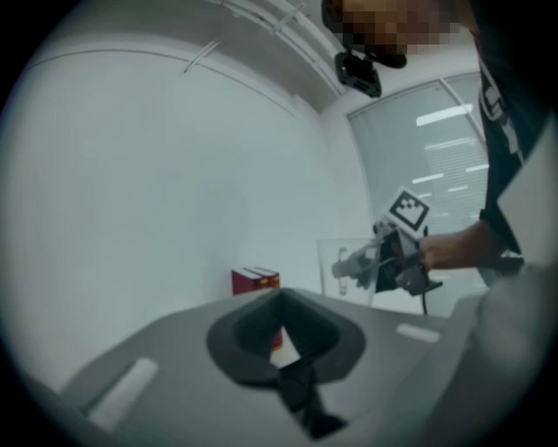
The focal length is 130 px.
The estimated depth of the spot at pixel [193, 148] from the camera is 41cm.
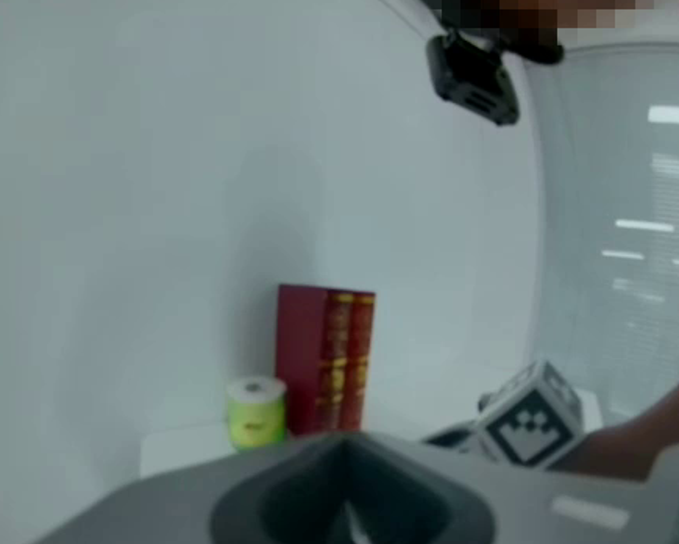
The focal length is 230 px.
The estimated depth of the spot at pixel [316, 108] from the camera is 49cm.
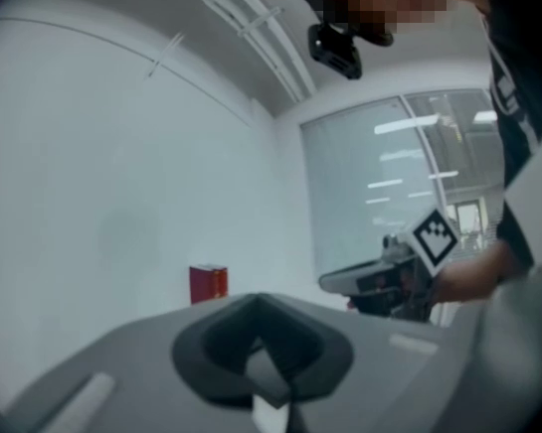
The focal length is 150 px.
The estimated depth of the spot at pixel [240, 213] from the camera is 95cm.
